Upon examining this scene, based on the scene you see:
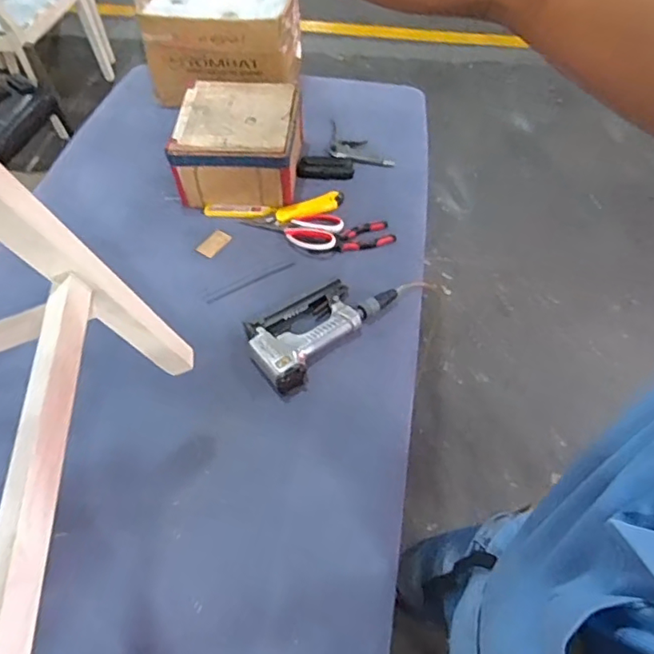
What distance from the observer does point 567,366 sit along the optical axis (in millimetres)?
1783

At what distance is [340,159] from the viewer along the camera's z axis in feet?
3.702

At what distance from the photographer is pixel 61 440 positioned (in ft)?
1.424

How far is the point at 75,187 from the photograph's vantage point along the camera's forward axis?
1083mm

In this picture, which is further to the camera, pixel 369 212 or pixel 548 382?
pixel 548 382

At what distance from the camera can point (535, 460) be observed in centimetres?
161.1

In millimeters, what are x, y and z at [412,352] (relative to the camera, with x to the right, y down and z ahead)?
(143, 42, 921)

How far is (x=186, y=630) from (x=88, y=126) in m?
1.032

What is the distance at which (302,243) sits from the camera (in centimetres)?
98.9

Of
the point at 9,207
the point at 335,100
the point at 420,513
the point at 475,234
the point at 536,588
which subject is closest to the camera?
the point at 536,588

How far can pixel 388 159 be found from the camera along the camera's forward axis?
1148mm

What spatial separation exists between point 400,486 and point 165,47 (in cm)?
99.6

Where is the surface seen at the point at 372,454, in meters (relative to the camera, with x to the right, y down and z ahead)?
(0.068, 0.189, 0.818)

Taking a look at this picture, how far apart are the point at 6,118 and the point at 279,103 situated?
1260 millimetres

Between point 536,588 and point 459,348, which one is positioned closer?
point 536,588

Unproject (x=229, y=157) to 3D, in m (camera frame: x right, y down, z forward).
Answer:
(-0.173, -0.299, 0.975)

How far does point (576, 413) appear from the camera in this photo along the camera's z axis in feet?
5.569

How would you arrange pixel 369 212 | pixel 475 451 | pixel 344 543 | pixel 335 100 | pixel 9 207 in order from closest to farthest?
pixel 9 207 < pixel 344 543 < pixel 369 212 < pixel 335 100 < pixel 475 451

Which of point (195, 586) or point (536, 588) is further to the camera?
point (195, 586)

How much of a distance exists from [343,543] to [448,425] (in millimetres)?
1021

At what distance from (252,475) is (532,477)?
1.094 meters

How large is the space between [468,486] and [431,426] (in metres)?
0.204

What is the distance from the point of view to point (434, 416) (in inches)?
66.35
